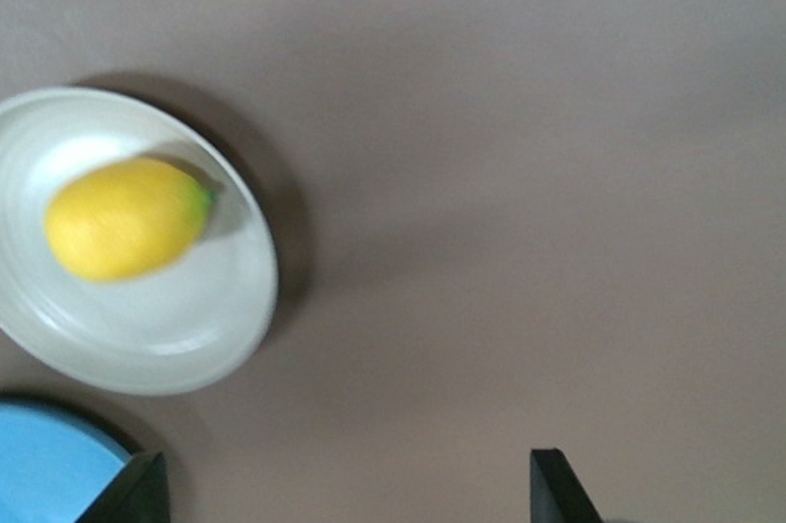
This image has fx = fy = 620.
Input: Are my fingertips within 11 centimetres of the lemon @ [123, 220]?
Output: no
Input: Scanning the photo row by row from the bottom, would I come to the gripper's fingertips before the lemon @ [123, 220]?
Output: yes
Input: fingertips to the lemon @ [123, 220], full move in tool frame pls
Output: 12.6 centimetres to the left, 4.9 centimetres up, 16.2 centimetres forward
